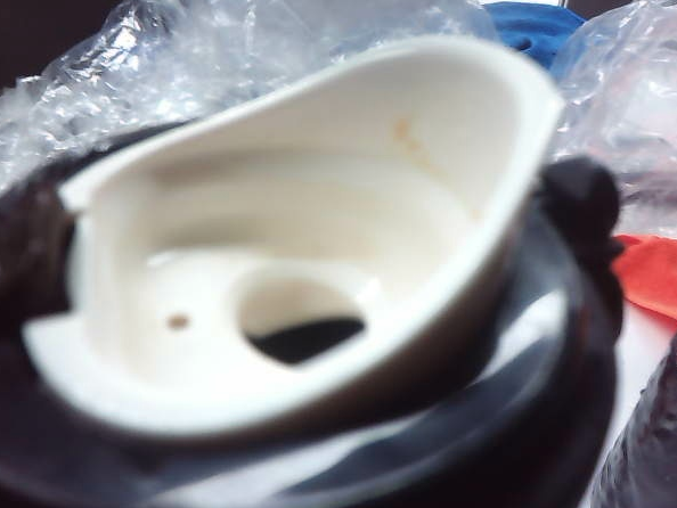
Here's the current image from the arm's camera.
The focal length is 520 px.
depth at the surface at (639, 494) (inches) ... 7.5
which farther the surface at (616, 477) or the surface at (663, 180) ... surface at (663, 180)
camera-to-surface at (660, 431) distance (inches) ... 6.9
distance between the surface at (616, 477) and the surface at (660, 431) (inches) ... 1.6
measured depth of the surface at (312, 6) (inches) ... 13.1
